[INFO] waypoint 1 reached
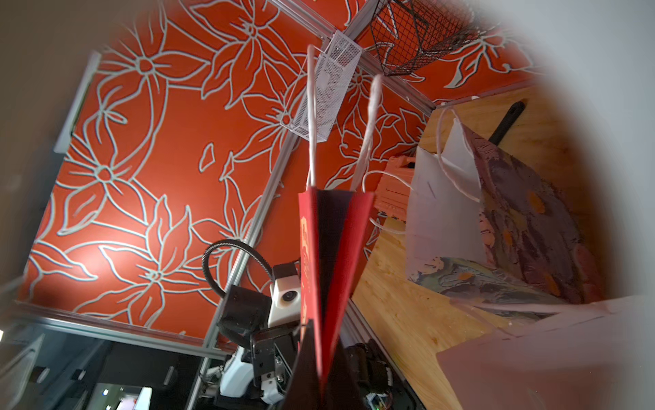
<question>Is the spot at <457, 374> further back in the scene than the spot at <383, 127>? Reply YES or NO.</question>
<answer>NO</answer>
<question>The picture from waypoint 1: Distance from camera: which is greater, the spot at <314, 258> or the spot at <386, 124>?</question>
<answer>the spot at <386, 124></answer>
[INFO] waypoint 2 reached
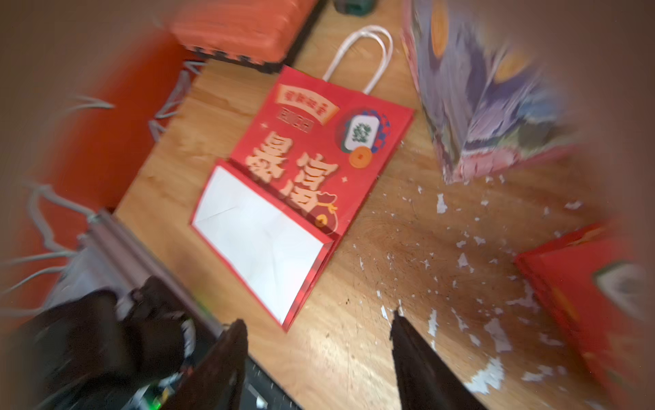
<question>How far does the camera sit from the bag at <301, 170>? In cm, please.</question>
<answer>roughly 30.3 centimeters</answer>
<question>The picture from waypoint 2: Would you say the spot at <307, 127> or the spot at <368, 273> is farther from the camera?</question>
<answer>the spot at <307, 127></answer>
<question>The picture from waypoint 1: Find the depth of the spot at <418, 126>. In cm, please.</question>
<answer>roughly 88.6 centimeters</answer>
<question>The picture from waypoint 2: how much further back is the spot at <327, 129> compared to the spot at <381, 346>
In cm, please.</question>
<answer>roughly 8.9 centimeters</answer>
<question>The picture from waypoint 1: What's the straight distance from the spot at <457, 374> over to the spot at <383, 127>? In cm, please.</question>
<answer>roughly 75.2 centimeters</answer>
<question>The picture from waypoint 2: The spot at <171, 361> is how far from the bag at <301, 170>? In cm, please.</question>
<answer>roughly 24.6 centimeters</answer>
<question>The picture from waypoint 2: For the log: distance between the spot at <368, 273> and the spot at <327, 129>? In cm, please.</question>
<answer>roughly 17.8 centimeters</answer>
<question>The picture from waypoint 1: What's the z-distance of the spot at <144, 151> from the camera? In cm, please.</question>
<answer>roughly 63.8 centimeters</answer>
